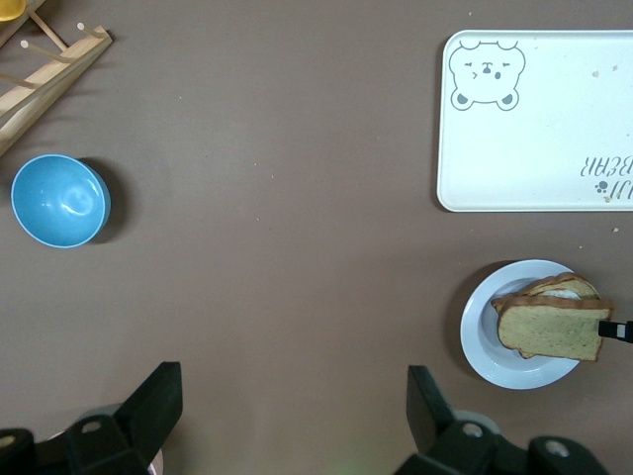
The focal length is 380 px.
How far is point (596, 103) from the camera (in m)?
0.58
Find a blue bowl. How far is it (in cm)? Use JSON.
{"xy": [59, 200], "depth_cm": 58.4}
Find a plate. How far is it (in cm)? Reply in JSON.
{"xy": [485, 332], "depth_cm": 62.8}
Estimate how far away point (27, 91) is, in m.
0.53
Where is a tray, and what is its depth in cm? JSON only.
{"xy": [539, 119], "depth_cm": 58.8}
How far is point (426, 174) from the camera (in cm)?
60.1
